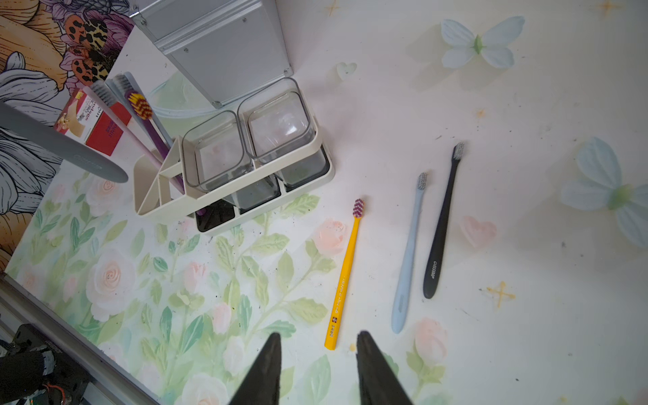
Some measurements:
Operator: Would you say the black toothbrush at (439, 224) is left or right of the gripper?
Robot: Right
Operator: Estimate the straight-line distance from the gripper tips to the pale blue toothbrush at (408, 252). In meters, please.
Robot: Approximately 0.216 m
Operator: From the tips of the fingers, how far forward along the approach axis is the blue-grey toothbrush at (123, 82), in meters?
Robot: Approximately 0.178 m
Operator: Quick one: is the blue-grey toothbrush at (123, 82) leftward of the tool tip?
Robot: Yes
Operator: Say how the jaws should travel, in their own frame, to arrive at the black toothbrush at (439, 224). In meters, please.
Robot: Right: 0.147 m, down: 0.050 m and forward: 0.181 m
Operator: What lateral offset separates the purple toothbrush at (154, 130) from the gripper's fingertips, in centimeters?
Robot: Left: 18.4 cm
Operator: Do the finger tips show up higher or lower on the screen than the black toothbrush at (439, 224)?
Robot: Lower
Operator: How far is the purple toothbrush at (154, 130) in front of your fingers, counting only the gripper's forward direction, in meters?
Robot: Approximately 0.198 m
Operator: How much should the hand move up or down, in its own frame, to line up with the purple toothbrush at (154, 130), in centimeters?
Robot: Up: 5.1 cm
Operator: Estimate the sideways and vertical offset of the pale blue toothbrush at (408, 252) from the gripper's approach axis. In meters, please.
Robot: Right: 0.110 m and down: 0.080 m
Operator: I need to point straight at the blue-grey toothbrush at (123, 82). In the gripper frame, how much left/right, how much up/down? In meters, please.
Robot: Left: 0.187 m and up: 0.094 m
